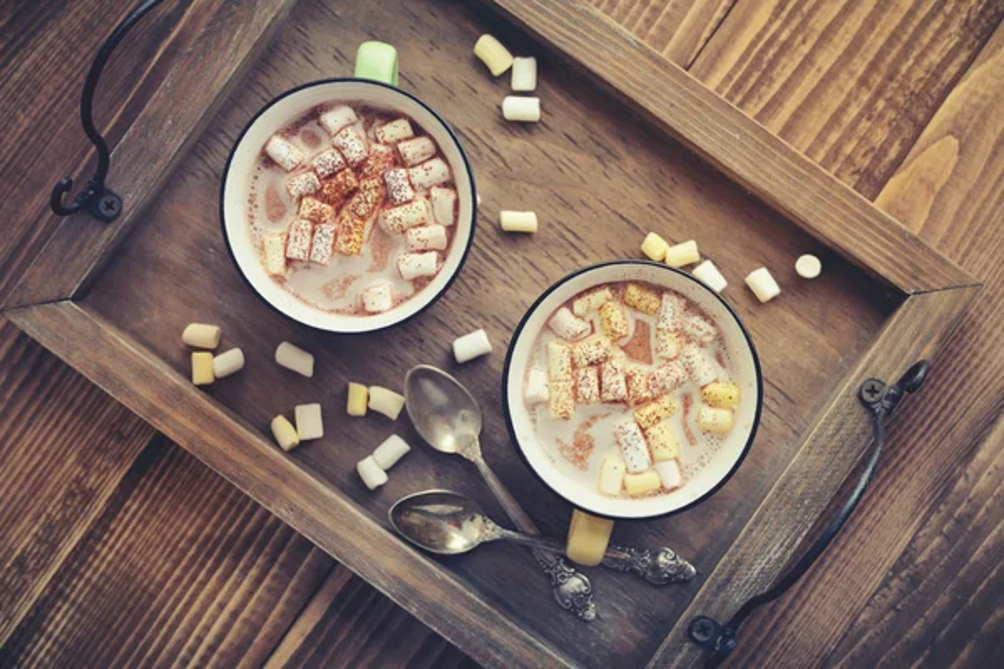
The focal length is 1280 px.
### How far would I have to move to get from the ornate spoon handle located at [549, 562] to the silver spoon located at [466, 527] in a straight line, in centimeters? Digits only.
3.6

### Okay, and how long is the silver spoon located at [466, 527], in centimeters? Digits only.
11.9

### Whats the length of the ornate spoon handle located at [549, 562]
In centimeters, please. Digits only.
8.4

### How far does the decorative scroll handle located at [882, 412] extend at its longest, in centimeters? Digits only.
14.3

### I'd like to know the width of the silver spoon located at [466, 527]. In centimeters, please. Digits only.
2.2

